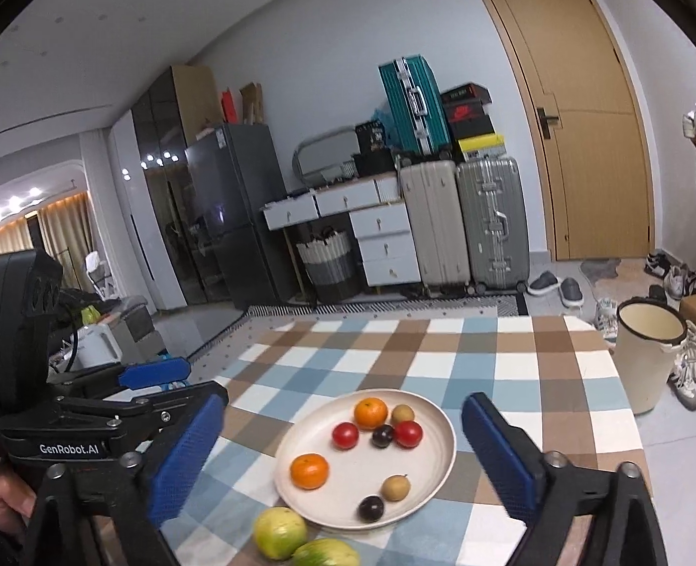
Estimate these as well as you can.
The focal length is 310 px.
straight-line distance the surface at 175,500 to the surface at 145,303 = 2.08 metres
lens-to-surface at 145,303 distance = 1.69 metres
nearer the camera, the surface at 358,158 or the surface at 162,160 = the surface at 358,158
depth of the surface at 578,140 = 1.47 metres
farther object (the surface at 175,500 | the surface at 427,174) = the surface at 427,174
the surface at 254,283 z-depth = 2.31 metres
the surface at 358,158 ↔ the surface at 427,174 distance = 0.45 metres
